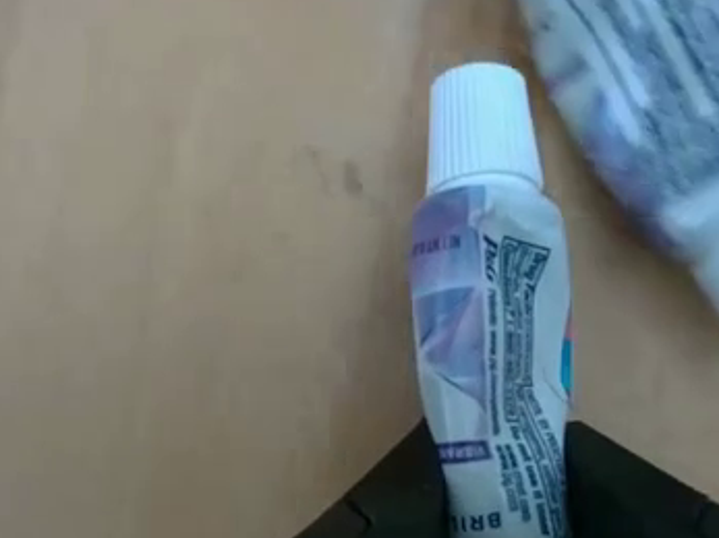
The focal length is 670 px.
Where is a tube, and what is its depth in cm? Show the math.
Pixel: (492, 276)
Endpoints: (422, 386), (571, 378)
Span in the image = sqrt((571 - 422)^2 + (386 - 378)^2) = 149 px
True span: about 1.9 cm
Distance = focal length * true span / span in the image = 670 * 1.9 / 149 = 8.5 cm
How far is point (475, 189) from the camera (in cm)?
8.5
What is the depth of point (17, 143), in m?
0.112
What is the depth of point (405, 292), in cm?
11.3
